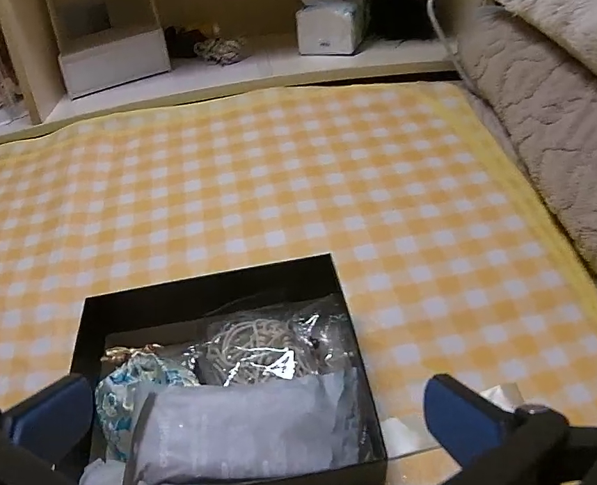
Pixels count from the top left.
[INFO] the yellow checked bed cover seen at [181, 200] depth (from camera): 22.4 in
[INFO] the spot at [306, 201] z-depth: 21.4 in
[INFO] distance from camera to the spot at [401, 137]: 24.4 in
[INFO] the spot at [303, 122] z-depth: 26.0 in
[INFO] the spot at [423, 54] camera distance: 29.7 in
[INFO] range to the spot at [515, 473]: 2.7 in
